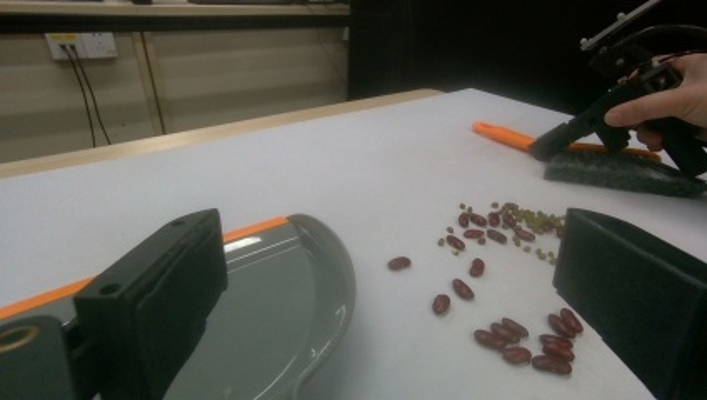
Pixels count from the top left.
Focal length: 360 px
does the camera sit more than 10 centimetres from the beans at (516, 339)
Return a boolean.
true
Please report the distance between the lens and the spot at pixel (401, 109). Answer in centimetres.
55.3 centimetres
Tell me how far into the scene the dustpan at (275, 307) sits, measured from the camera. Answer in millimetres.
205 millimetres
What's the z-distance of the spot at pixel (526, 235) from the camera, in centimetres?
27.4 centimetres
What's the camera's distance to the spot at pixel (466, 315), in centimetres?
20.8 centimetres
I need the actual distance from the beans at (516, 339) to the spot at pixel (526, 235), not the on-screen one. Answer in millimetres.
104 millimetres
